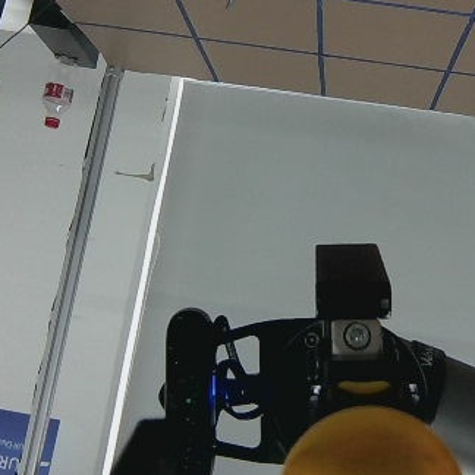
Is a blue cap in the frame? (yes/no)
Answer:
no
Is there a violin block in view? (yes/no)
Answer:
no
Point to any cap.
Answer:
[373, 472]
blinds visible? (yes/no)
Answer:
no
